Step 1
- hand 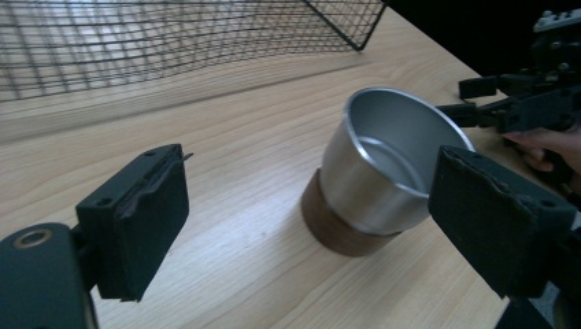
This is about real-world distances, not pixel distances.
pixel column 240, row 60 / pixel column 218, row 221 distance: 175 millimetres.
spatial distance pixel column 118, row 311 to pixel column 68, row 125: 129 millimetres.
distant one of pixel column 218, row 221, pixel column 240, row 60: Pixel column 240, row 60.
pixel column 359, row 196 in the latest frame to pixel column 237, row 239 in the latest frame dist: 81 millimetres.
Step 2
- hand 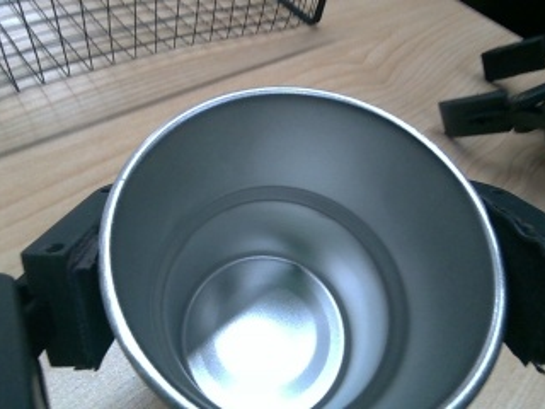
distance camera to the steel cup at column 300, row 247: 116 millimetres.
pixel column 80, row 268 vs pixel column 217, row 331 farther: Pixel column 217, row 331.
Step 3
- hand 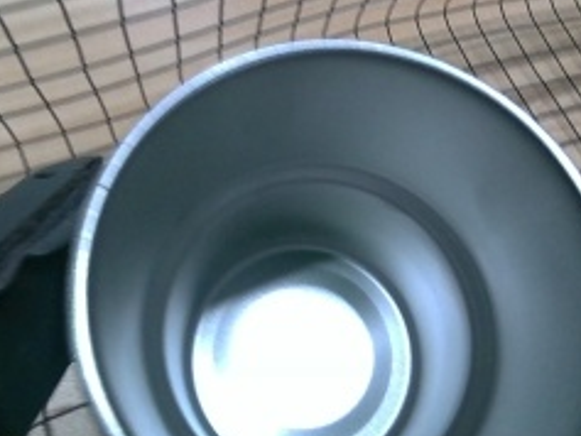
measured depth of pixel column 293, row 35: 197 millimetres.
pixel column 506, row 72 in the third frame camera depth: 200 millimetres.
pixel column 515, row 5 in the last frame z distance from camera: 214 millimetres.
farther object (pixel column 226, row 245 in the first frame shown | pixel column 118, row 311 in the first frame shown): Pixel column 226, row 245 in the first frame shown.
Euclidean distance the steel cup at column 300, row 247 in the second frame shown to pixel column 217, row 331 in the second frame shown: 35 millimetres.
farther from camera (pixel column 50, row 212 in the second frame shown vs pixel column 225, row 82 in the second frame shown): Pixel column 225, row 82 in the second frame shown.
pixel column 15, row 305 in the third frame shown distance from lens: 68 millimetres.
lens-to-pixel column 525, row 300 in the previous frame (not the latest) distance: 73 millimetres.
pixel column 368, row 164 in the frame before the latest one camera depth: 96 millimetres.
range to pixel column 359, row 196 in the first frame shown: 150 millimetres.
